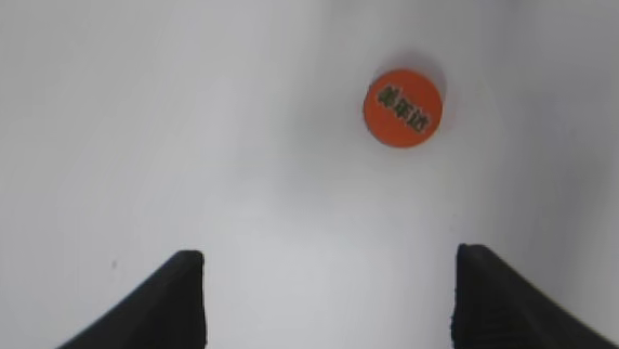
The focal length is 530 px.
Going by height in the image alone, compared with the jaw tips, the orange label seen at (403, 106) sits higher.
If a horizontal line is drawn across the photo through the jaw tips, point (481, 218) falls above it.
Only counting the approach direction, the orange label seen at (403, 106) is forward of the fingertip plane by 7.2 centimeters.
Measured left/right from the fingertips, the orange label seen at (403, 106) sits 2.5 centimeters to the right.
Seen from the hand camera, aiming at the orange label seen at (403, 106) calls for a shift up.
